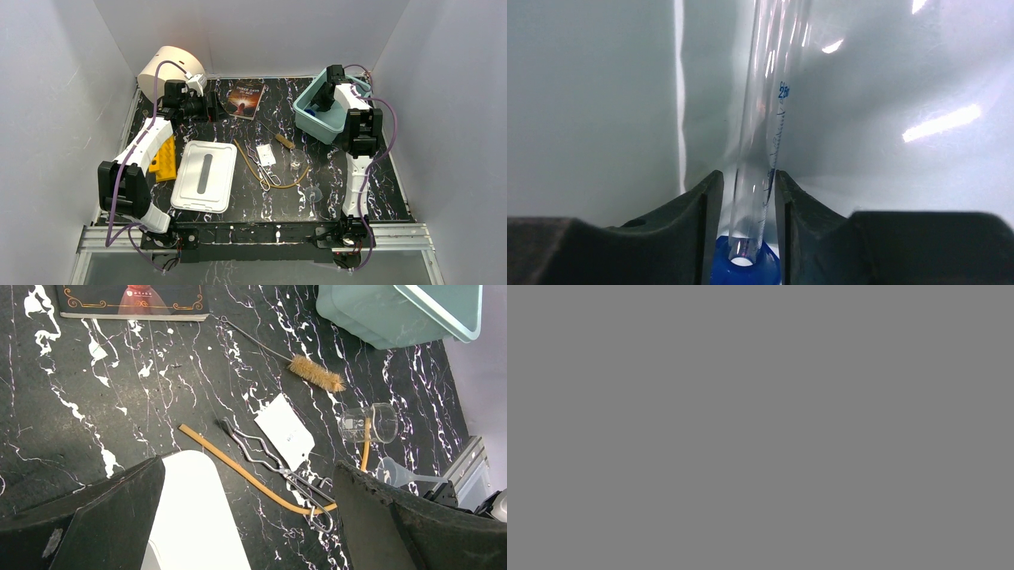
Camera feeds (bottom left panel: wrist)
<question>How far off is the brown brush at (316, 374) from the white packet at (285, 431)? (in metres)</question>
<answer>~0.094 m</answer>
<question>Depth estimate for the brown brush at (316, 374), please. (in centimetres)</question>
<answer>~40.4 cm</answer>
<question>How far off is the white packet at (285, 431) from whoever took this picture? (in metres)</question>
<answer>~0.392 m</answer>
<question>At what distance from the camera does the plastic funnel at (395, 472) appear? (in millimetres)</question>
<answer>~527 mm</answer>
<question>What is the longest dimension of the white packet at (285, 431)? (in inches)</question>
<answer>~4.0 in</answer>
